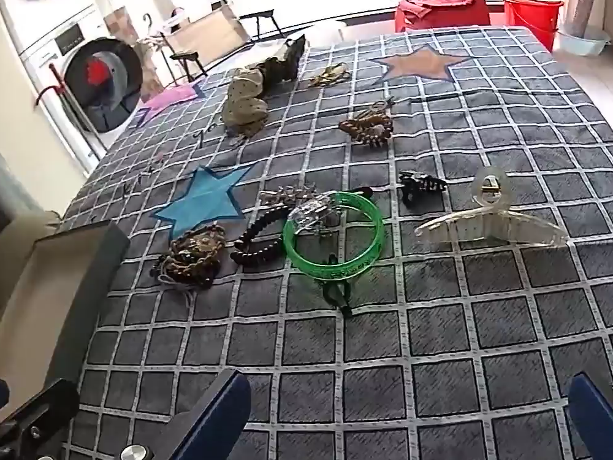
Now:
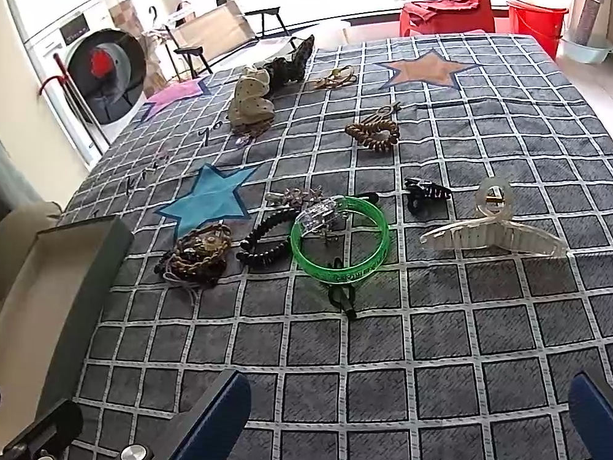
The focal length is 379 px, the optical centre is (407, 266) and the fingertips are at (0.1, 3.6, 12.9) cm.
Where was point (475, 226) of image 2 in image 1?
[471, 216]
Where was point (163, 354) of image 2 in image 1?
[159, 357]
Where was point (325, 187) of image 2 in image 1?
[318, 184]
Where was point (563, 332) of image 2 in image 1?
[564, 324]
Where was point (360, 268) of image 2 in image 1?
[354, 263]
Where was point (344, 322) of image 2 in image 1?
[339, 319]
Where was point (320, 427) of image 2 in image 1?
[316, 428]
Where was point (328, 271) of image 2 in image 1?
[322, 268]
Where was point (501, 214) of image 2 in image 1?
[498, 204]
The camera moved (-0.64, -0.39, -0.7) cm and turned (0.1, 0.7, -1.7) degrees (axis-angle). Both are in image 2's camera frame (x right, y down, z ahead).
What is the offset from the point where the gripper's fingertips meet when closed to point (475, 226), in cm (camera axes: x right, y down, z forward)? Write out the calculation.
Match in image 1: (471, 216)
Lens distortion: small
Without the rotation = (471, 216) rotated by (-0.1, -0.7, 1.7) degrees = (468, 219)
Parallax in x = 468 − 475 = -7 px, too small to triangulate
Depth ≈ 26.9 cm
Right of the camera ≈ 4.9 cm
Down from the camera ≈ -3.0 cm
From the fingertips = (right, down, depth) − fingertips = (4.9, -3.0, 26.9) − (0.1, 3.6, 12.9) = (4.8, -6.6, 14.0) cm
Between the fingers? no
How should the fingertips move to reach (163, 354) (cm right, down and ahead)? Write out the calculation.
Match in image 1: (159, 357)
Lens distortion: too large to triangulate
Depth ≈ 25.1 cm
Right of the camera ≈ -19.5 cm
Down from the camera ≈ 7.0 cm
From the fingertips = (right, down, depth) − fingertips = (-19.5, 7.0, 25.1) − (0.1, 3.6, 12.9) = (-19.6, 3.4, 12.2) cm
Between the fingers? no
